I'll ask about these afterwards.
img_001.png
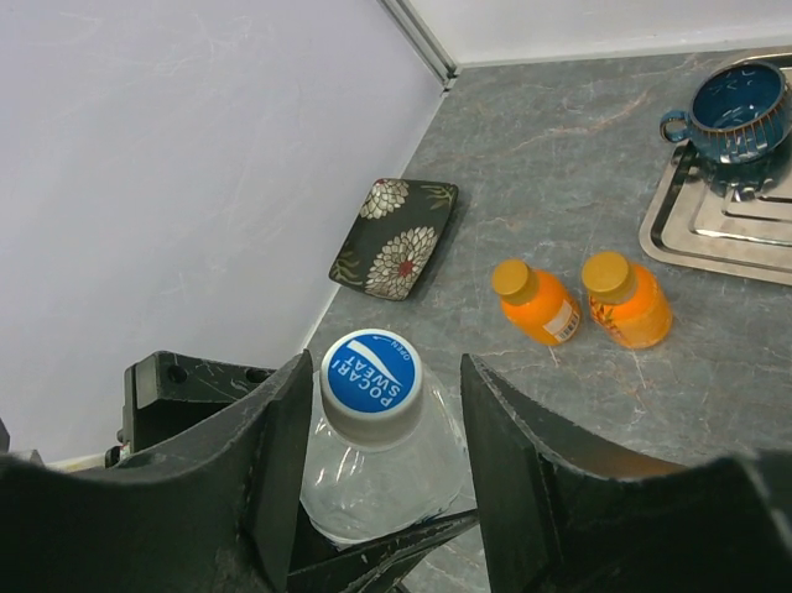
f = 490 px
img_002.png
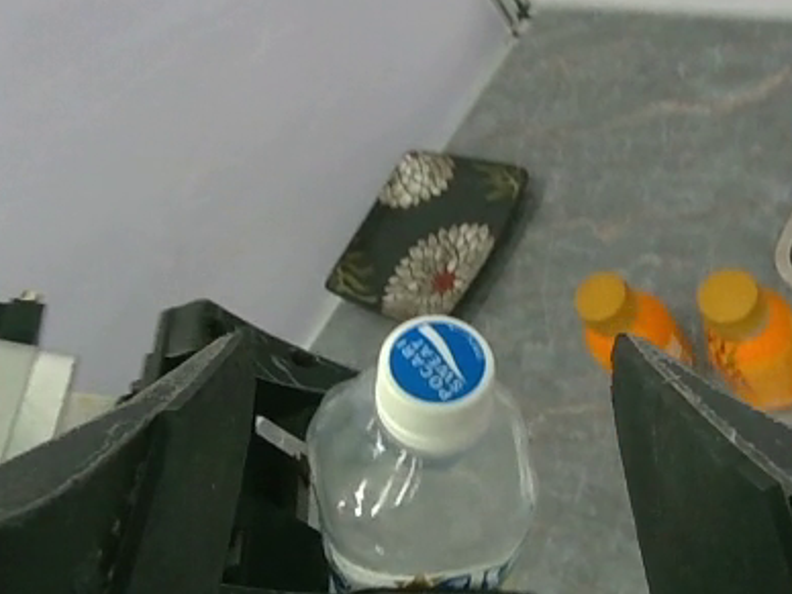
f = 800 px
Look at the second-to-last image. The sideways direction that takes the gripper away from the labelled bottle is left.
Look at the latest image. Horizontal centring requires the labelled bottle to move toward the left.
